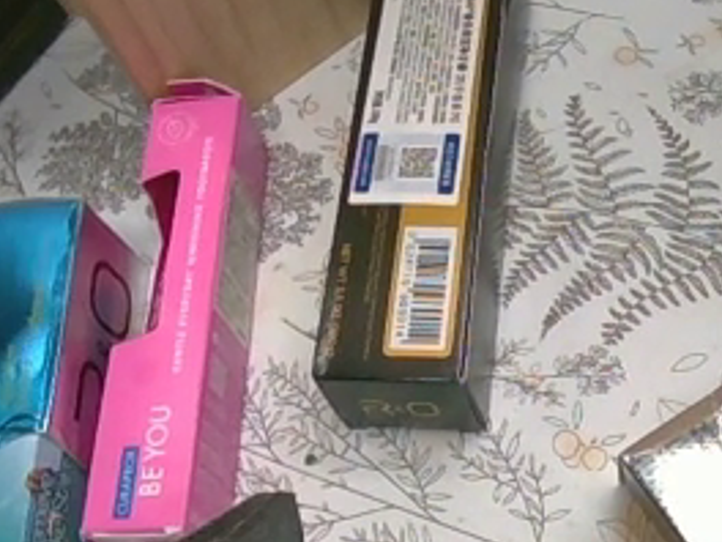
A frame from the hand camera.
<question>I want the one farther from the camera, the surface at (88,36) or the surface at (17,283).</question>
<answer>the surface at (88,36)</answer>
<question>Okay, how far behind the surface at (594,532) does the surface at (181,99) sit? Give it in centimetres.</question>
<answer>about 7.5 centimetres</answer>
<question>What depth does the camera see the surface at (490,447) at? Give it in centimetres.</question>
<answer>about 34.6 centimetres</answer>
<question>Is the surface at (477,223) less than 70 centimetres from the camera? Write 1 for yes and 0 for no.</question>
<answer>1</answer>
<question>From this vantage point, how far off is the surface at (507,217)? Give it in centimetres.</question>
<answer>about 38.8 centimetres</answer>
<question>If you stretched a string from the surface at (507,217) straight to the surface at (477,223), how long would it be? Give it in centimetres.</question>
<answer>about 4.8 centimetres</answer>
